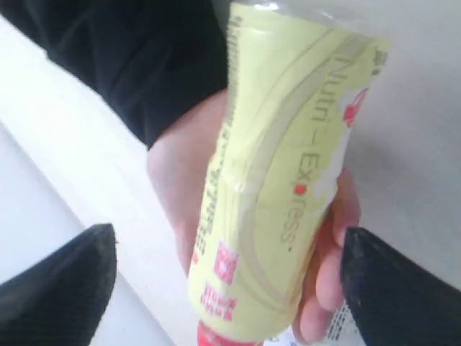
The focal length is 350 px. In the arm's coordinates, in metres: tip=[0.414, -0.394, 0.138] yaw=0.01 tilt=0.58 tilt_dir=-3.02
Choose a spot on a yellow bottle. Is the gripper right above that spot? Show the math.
Yellow bottle: at (280, 187)
Spot straight below the gripper: (273, 210)
Gap right in the picture: about 0.002 m
Gap up in the picture: about 0.010 m
Picture right, in the arm's axes = (cos(yaw), sin(yaw)) = (cos(0.01), sin(0.01)) = (1.000, 0.010)
Picture up, in the arm's axes = (-sin(yaw), cos(yaw)) = (-0.010, 1.000)
Move = gap right * picture right + gap up * picture up = 0.002 * (1.000, 0.010) + 0.010 * (-0.010, 1.000) = (0.002, 0.010) m
Target = tip + move = (0.414, -0.394) + (0.002, 0.010) = (0.416, -0.384) m
Length of the move = sqrt(0.002^2 + 0.010^2) = 0.010 m
Lined up (within 0.02 m)? 0.010 < 0.02, so yes
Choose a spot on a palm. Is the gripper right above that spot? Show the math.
Palm: at (180, 181)
Spot straight below the gripper: (273, 210)
Gap right in the picture: about -0.071 m
Gap up in the picture: about -0.019 m (measured in the arm's xy plane; from this camera angle, the point appears above the landing spot)
Picture right, in the arm's axes = (cos(yaw), sin(yaw)) = (cos(0.01), sin(0.01)) = (1.000, 0.010)
Picture up, in the arm's axes = (-sin(yaw), cos(yaw)) = (-0.010, 1.000)
Move = gap right * picture right + gap up * picture up = -0.071 * (1.000, 0.010) + (-0.019) * (-0.010, 1.000) = (-0.071, -0.020) m
Target = tip + move = (0.414, -0.394) + (-0.071, -0.020) = (0.343, -0.414) m
Length of the move = sqrt((-0.071)^2 + (-0.020)^2) = 0.074 m
Lined up (within 0.02 m)? 0.074 >= 0.02, so no
